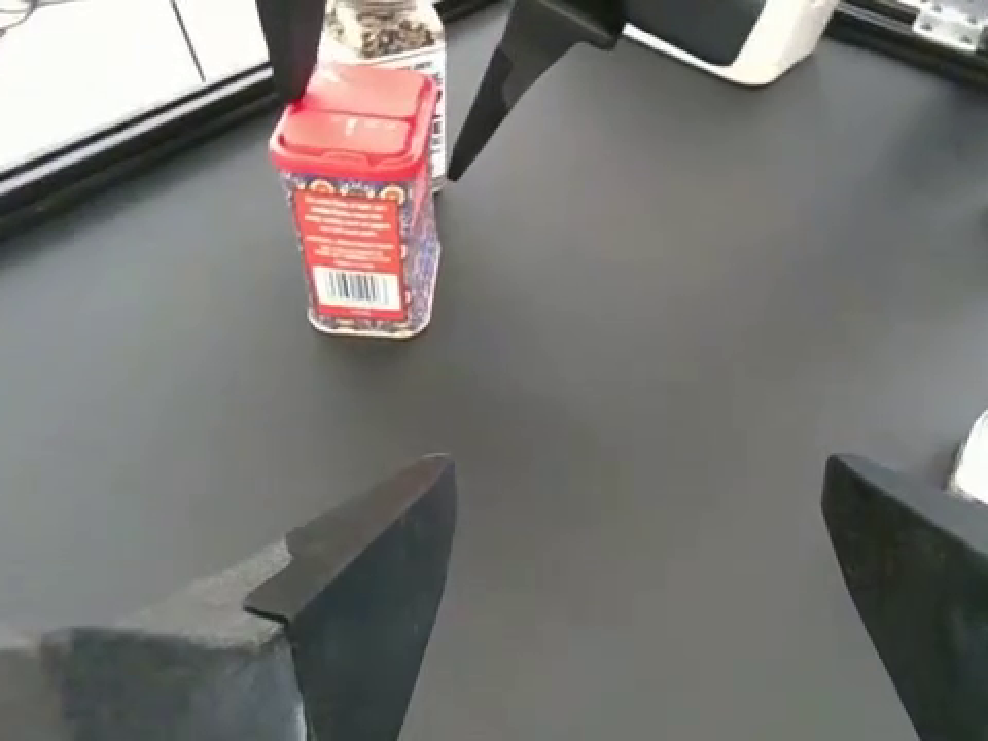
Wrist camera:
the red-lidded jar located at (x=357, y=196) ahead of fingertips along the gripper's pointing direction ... 12.7 centimeters
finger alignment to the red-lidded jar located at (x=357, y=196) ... 8.1 centimeters left, 3.7 centimeters up
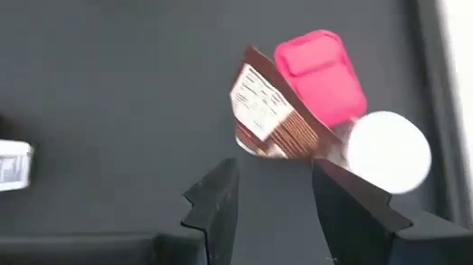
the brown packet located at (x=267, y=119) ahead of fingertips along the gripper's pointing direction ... 9.3 centimeters
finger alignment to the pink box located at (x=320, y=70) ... 4.0 centimeters right, 1.6 centimeters up
